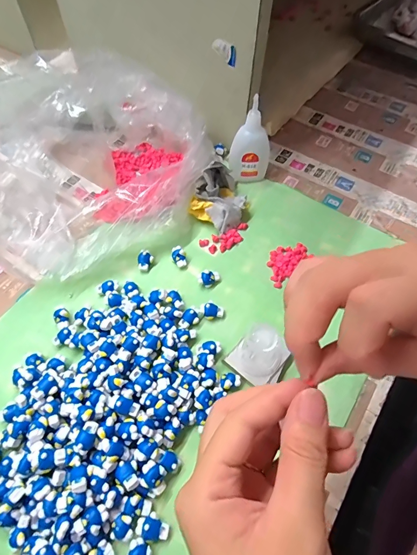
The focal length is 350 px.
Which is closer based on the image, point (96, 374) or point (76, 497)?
point (76, 497)

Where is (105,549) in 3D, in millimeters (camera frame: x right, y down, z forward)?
(-69, 181, 231)

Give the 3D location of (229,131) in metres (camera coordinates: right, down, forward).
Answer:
(0.026, -0.180, 0.430)

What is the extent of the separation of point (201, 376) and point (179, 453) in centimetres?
6.0

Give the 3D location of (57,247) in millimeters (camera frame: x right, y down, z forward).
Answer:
(-148, -29, 343)

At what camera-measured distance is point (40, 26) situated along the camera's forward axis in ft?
1.61

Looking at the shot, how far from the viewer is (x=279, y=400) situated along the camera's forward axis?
16.8 centimetres

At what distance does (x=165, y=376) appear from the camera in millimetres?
279

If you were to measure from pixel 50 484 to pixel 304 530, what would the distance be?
186 mm

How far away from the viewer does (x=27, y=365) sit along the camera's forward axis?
11.36 inches

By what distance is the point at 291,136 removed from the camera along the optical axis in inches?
18.20

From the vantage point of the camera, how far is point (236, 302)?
33.7cm

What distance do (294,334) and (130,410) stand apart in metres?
0.16

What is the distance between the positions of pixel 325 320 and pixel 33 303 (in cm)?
28.6

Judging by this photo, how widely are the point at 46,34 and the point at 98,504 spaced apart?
23.00 inches

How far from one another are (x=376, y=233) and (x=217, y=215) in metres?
0.17

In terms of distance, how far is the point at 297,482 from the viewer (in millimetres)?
144

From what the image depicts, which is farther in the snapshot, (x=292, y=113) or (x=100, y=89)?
(x=292, y=113)

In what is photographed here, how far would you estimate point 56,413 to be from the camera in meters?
0.26

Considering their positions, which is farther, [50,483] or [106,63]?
[106,63]

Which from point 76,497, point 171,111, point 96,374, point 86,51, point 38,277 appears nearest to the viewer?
point 76,497

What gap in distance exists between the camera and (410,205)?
39.3 cm

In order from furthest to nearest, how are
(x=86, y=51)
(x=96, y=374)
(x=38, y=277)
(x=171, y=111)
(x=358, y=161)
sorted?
(x=86, y=51)
(x=358, y=161)
(x=171, y=111)
(x=38, y=277)
(x=96, y=374)
